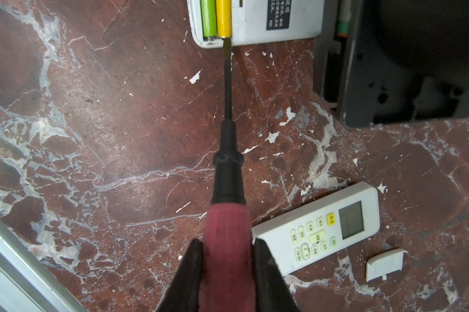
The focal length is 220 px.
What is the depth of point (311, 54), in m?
0.18
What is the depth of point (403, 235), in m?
0.26
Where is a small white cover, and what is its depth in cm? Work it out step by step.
Position in the image: (385, 263)
Edges: (365, 274), (402, 258)
Apparent size = √((402 - 365)² + (274 - 258)²) = 40 px
Physical size ≈ 5.0 cm
Distance from the camera = focal length · physical size / apparent size = 220 · 5.0 / 40 = 27.5 cm
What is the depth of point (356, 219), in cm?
21.4
